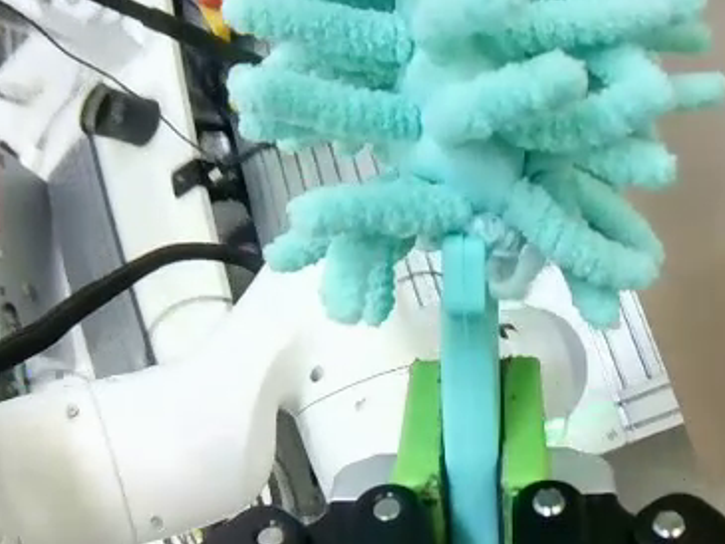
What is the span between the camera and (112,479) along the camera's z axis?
0.392 metres

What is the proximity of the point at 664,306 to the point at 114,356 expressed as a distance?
0.802 meters

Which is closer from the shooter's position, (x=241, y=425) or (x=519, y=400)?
(x=519, y=400)

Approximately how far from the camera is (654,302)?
605 mm

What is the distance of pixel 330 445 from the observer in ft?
1.596

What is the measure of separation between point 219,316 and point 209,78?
404 mm

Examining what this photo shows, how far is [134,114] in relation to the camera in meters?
1.042

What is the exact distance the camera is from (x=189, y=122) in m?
1.043

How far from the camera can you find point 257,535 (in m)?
0.101

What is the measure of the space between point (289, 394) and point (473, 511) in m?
0.365

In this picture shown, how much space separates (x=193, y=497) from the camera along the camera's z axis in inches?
16.50

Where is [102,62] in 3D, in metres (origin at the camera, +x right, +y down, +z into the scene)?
(-0.442, -0.337, 1.110)

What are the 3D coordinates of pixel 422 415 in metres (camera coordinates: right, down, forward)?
(0.010, 0.026, 0.125)

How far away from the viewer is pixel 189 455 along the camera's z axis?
41.7cm

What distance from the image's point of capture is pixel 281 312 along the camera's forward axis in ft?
1.545

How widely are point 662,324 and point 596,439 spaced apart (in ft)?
0.655

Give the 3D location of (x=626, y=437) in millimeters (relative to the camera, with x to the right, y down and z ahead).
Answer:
(283, 186, 732)

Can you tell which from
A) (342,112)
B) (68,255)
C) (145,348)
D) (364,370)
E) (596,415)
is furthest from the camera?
(68,255)

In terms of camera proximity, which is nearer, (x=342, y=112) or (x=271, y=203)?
(x=342, y=112)

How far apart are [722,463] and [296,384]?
1.238ft

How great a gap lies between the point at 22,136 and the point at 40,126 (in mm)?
73

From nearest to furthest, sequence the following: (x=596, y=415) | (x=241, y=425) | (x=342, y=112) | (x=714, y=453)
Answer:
(x=342, y=112) → (x=241, y=425) → (x=714, y=453) → (x=596, y=415)

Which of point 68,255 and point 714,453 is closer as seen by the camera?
point 714,453
